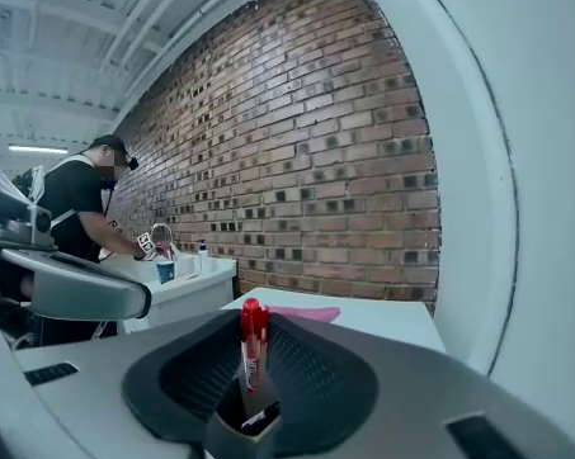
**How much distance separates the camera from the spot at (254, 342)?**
10 cm

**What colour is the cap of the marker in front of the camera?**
The cap of the marker is red.

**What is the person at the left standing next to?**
The person is standing next to a white counter with a few items on it.

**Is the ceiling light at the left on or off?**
On

